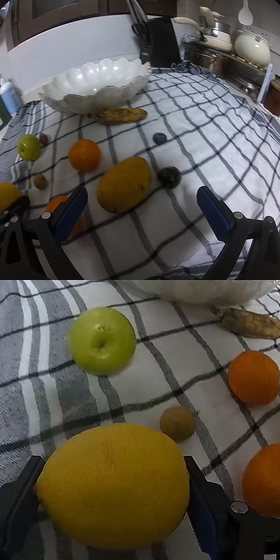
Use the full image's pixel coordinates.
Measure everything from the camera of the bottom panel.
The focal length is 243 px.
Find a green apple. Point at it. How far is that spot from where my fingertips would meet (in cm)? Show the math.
Where the fingertips would meet: at (110, 460), depth ≈ 13.1 cm
Green apple: at (102, 340), depth ≈ 15.6 cm
Ahead = object depth − fingertip depth = 15.6 − 13.1 = 2.5 cm
Right of the fingertips ≈ -0.5 cm
Down from the fingertips ≈ -7.2 cm
Straight-line distance = √(ahead² + right² + down²) = √(2.5² + (-0.5)² + (-7.2)²) = 7.6 cm
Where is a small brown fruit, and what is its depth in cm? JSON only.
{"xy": [178, 423], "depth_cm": 14.4}
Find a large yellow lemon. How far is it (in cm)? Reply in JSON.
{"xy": [114, 486], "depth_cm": 7.6}
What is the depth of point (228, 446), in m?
0.153
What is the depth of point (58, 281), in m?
0.274
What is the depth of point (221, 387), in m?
0.185
